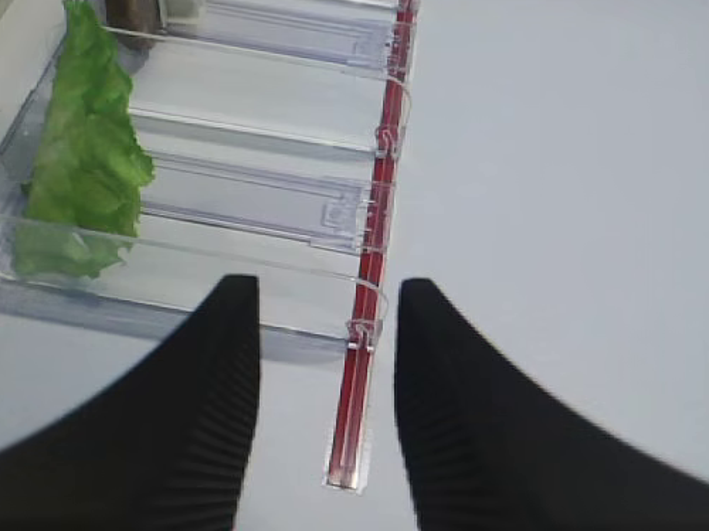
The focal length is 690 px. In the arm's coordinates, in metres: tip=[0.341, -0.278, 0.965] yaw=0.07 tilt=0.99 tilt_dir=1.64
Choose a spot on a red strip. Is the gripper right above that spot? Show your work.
Red strip: at (377, 275)
Where the gripper would land: (325, 495)
Offset right in the picture ≈ 0.023 m
Offset up in the picture ≈ 0.094 m
Picture right, in the arm's axes = (cos(yaw), sin(yaw)) = (cos(0.07), sin(0.07)) = (0.998, 0.070)
Picture up, in the arm's axes = (-sin(yaw), cos(yaw)) = (-0.070, 0.998)
Move = offset right × picture right + offset up × picture up = 0.023 × (0.998, 0.070) + 0.094 × (-0.070, 0.998) = (0.016, 0.095) m
Goal = tip + move = (0.341, -0.278) + (0.016, 0.095) = (0.357, -0.183) m
Length of the move = √(0.016² + 0.095²) = 0.096 m
Lined up (within 0.02 m)? 0.096 ≥ 0.02, so no
